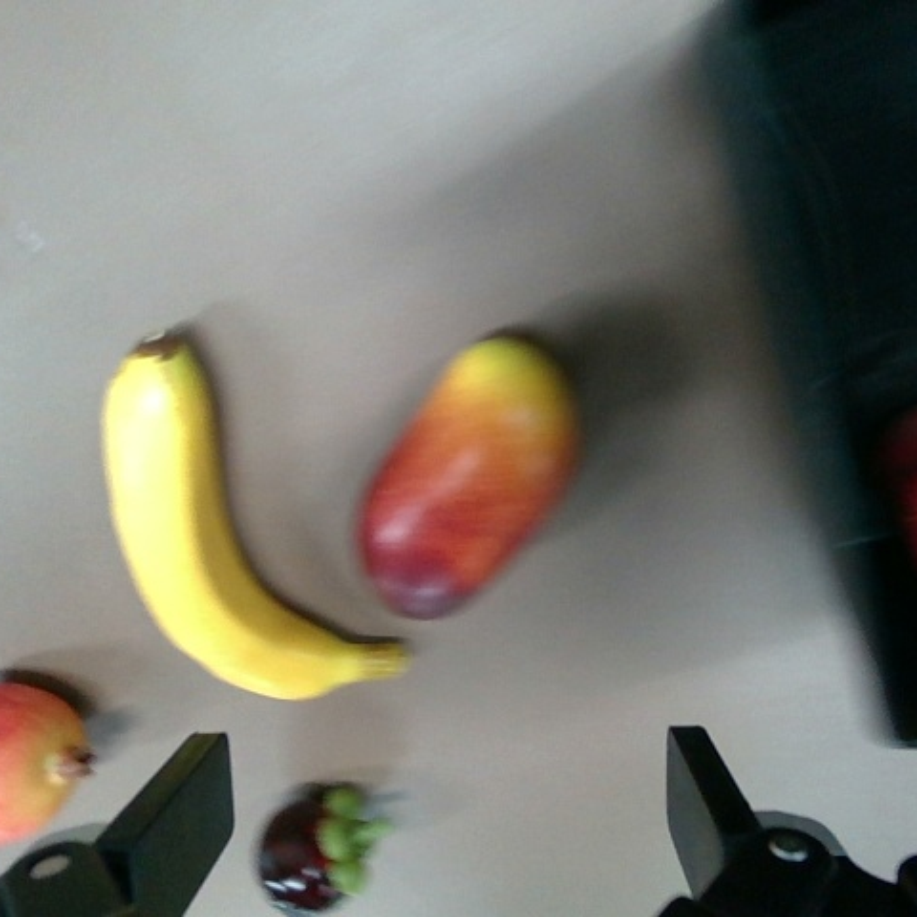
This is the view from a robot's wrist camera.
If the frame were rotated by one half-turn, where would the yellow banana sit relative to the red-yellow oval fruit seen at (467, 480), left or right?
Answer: Right.
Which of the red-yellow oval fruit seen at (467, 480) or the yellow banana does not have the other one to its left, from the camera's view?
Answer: The yellow banana.
